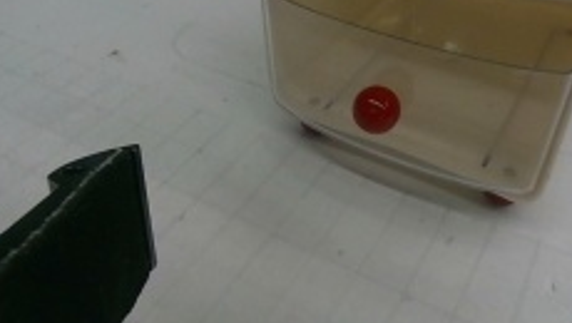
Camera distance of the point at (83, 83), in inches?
12.0

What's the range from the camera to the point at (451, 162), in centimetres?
21.1

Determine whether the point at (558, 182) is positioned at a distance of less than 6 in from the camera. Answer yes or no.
No

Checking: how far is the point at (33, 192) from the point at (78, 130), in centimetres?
4.1

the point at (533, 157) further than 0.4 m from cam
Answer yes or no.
No

